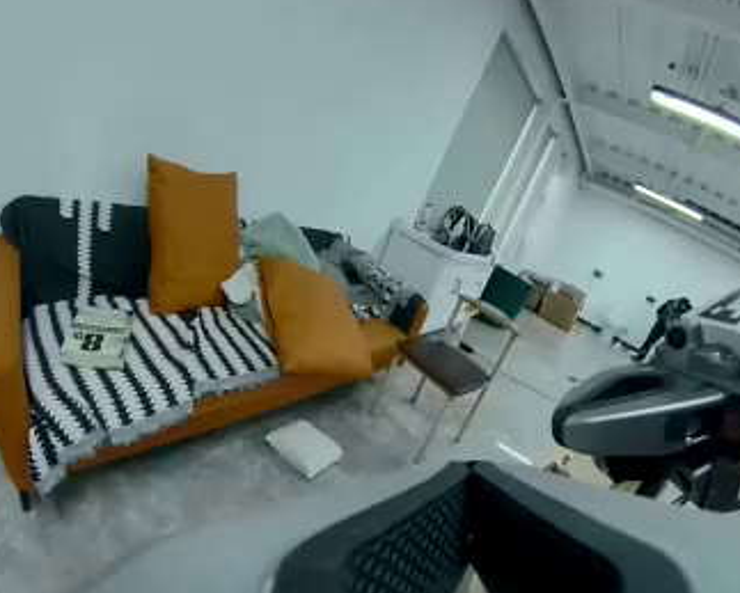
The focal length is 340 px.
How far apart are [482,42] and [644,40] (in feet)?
4.225

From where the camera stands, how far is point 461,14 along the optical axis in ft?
5.556

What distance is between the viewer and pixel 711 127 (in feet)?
6.416

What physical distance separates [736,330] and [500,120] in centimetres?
321.5

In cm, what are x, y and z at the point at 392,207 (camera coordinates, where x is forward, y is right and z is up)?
(226.4, 13.6, 58.8)

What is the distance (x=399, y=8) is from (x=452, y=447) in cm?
225.8

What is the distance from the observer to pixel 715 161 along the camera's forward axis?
2.345 m

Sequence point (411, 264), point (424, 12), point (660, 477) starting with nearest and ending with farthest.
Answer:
1. point (660, 477)
2. point (424, 12)
3. point (411, 264)

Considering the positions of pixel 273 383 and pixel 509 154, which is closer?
pixel 273 383

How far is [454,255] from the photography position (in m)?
2.181

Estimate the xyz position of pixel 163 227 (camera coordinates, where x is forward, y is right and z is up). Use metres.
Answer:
(1.152, -0.700, 0.223)

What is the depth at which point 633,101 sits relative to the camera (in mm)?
2540

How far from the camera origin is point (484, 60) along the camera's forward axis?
205.1 cm

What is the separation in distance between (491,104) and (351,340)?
2356mm

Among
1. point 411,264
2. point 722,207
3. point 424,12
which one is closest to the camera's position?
point 424,12

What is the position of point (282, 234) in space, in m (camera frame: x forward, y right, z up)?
(1.554, -0.384, 0.266)

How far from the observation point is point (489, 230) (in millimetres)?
2345

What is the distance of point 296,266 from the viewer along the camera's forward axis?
145.7cm

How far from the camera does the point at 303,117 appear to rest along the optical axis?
4.956 ft

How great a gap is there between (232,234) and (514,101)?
2.758 meters

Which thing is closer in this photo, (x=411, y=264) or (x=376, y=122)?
(x=376, y=122)

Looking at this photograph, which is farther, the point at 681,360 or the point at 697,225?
the point at 697,225

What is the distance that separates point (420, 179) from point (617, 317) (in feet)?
12.721
